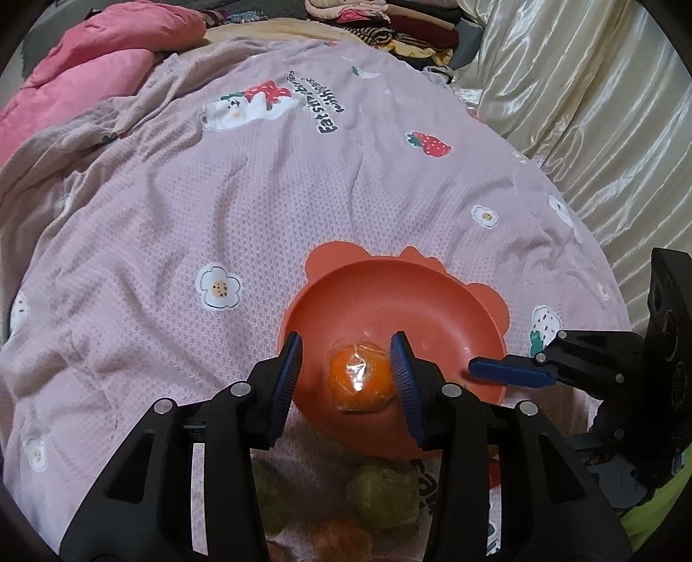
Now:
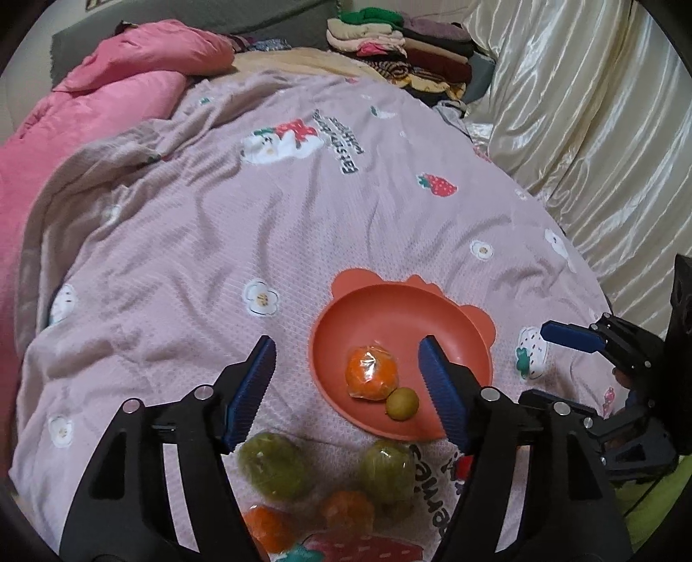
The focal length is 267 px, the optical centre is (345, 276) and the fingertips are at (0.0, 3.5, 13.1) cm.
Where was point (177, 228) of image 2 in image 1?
[125, 210]
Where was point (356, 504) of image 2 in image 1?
[350, 535]
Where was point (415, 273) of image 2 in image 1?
[410, 244]
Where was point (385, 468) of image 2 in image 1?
[383, 495]
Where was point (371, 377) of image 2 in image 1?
[361, 385]
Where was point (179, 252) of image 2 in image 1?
[127, 238]
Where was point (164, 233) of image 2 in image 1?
[112, 218]
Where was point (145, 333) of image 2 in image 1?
[93, 342]
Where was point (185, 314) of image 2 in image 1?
[127, 316]
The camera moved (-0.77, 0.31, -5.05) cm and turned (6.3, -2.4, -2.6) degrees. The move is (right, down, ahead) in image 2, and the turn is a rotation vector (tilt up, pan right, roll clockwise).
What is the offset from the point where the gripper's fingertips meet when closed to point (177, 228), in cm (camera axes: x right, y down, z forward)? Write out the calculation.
In image 1: (125, 210)
Lens distortion: too large to triangulate
Depth ≈ 22.9 cm
Right of the camera ≈ -17.1 cm
Down from the camera ≈ -4.9 cm
From the fingertips = (right, down, depth) - fingertips = (-17.1, -4.9, 22.9) - (0.0, 3.5, 13.1) = (-17.1, -8.4, 9.8) cm
If I closed now, would that point be between the fingertips? no
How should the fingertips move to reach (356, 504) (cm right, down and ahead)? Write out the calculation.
In image 1: (350, 535)
Lens distortion: too large to triangulate
Depth ≈ 13.1 cm
Right of the camera ≈ 0.7 cm
Down from the camera ≈ 15.4 cm
From the fingertips = (right, down, depth) - fingertips = (0.7, 15.4, 13.1) - (0.0, 3.5, 13.1) = (0.7, 11.9, 0.0) cm
If I closed now, would that point be between the fingertips? no
